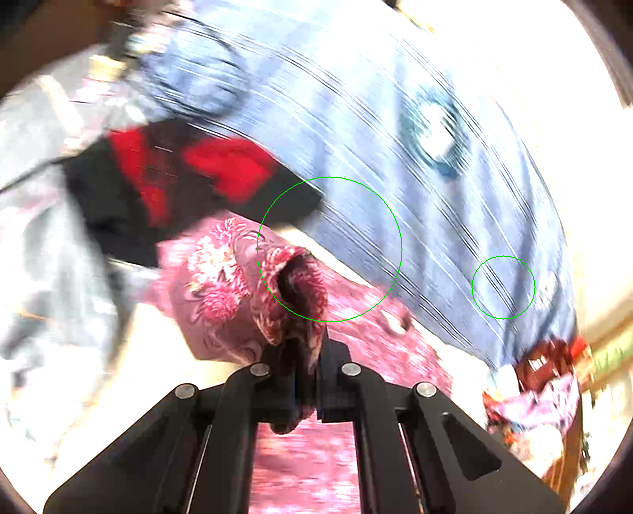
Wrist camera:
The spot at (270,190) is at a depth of 32.1 cm.
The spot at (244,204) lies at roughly 30.8 cm from the camera.
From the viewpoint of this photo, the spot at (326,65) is 26.9 cm away.
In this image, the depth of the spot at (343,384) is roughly 7.0 cm.
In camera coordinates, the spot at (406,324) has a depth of 42.4 cm.
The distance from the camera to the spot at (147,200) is 23.6 cm.
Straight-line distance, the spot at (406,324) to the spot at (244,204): 35.2 cm.
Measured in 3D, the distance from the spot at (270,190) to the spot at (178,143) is 14.5 cm.
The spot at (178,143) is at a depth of 26.2 cm.
